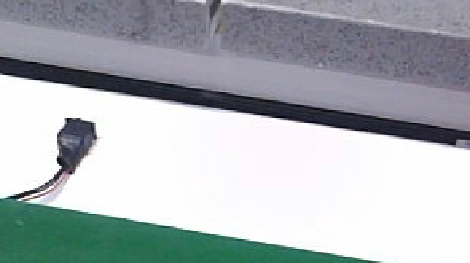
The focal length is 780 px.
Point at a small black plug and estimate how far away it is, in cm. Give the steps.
Position in the image: (77, 136)
Endpoints: (60, 165), (86, 121)
Span in pixels = √((86 - 60)² + (165 - 121)²) = 51 px
Actual span ≈ 3.4 cm
Distance from the camera = focal length · actual span / span in pixels = 780 · 3.4 / 51 = 52.0 cm
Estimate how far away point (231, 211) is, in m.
0.491
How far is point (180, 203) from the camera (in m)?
0.494
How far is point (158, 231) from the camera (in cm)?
38.2
